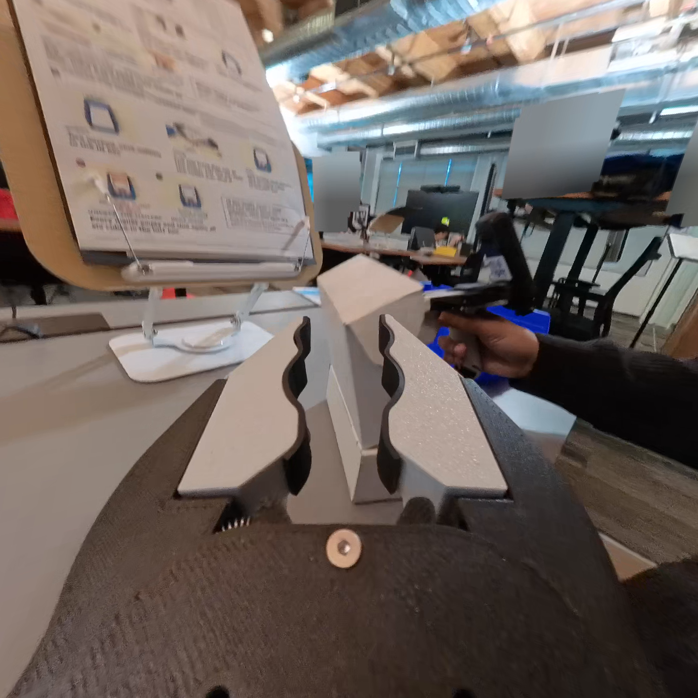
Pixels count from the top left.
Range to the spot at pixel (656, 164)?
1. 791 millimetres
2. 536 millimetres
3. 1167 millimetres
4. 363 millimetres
3
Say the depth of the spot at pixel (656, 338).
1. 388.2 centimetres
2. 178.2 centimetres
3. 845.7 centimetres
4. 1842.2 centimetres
1
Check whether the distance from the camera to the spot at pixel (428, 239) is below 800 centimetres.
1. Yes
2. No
1
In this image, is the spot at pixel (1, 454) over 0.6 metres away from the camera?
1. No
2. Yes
1
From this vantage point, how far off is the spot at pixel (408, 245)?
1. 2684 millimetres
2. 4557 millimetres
2
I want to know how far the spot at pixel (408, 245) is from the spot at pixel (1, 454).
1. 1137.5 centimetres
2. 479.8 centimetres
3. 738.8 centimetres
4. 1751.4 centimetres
2
